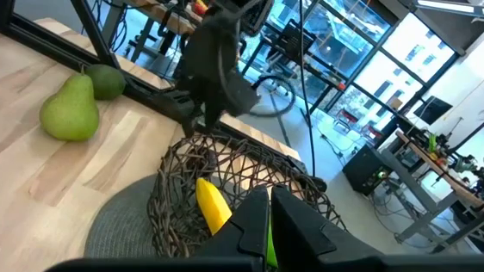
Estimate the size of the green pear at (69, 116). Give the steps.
Real size ≈ 7.6 cm
Endpoints: (62, 86), (75, 140)
Size in pixels = √((75 - 62)² + (140 - 86)²) = 56 px
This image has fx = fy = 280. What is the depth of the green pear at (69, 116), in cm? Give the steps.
Depth = focal length · real size / size in pixels = 280 · 7.6 / 56 = 38.0 cm
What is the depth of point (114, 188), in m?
0.39
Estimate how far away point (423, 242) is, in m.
3.12
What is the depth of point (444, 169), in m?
2.93
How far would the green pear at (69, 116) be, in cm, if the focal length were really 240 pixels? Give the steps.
Depth = focal length · real size / size in pixels = 240 · 7.6 / 56 = 32.6 cm
